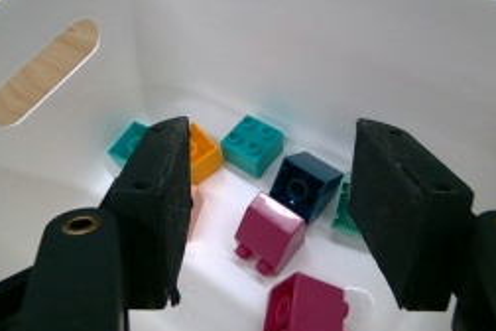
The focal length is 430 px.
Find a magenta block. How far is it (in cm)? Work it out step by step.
Location: (270, 229)
Opposite edges: (243, 217), (291, 253)
Apparent size = √((291 - 243)² + (253 - 217)²) = 60 px
Physical size ≈ 3.4 cm
Depth = focal length · physical size / apparent size = 430 · 3.4 / 60 = 24.4 cm
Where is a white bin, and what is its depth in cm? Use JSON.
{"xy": [310, 40], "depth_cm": 23.2}
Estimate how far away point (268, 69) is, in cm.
27.2
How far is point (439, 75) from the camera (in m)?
0.199
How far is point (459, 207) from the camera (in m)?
0.072
